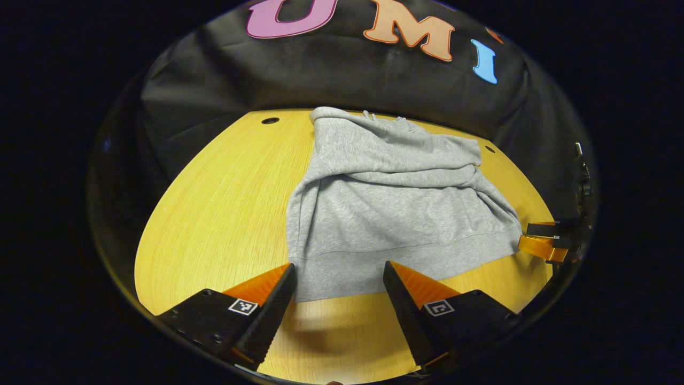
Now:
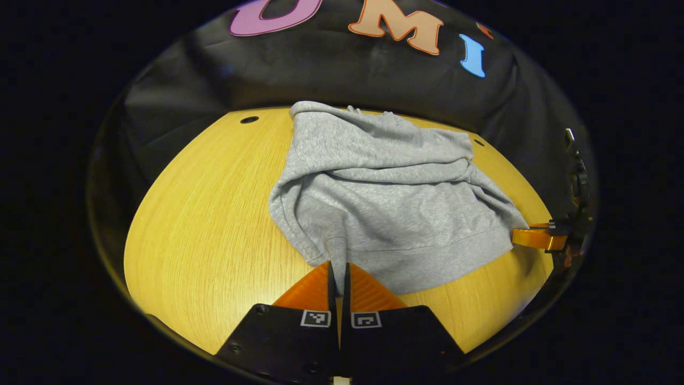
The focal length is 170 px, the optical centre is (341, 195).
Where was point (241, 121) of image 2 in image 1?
[262, 121]
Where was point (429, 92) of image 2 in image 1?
[442, 98]
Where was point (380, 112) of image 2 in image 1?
[394, 116]
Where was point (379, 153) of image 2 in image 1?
[392, 158]
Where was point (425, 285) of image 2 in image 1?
hidden
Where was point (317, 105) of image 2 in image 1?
[336, 111]
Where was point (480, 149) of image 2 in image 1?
[490, 156]
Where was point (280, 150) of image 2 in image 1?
[302, 151]
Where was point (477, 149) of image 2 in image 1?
[486, 156]
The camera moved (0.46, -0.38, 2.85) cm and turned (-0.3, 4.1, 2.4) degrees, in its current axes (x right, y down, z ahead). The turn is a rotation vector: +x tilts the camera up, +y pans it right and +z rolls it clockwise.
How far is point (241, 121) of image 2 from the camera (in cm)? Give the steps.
Same point in image 1: (262, 121)
Lens distortion: too large to triangulate
Depth ≈ 38.2 cm
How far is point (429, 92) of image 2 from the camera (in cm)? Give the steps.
Same point in image 1: (442, 98)
Lens distortion: too large to triangulate
Depth ≈ 45.3 cm
